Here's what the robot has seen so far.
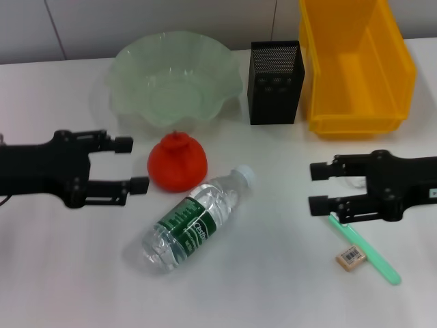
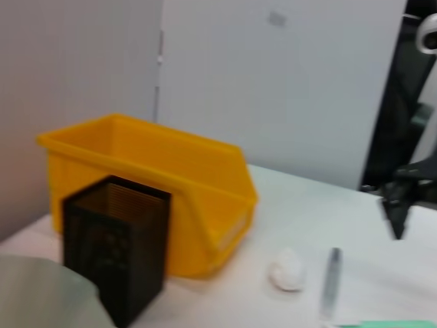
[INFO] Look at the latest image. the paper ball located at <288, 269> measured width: 40 mm.
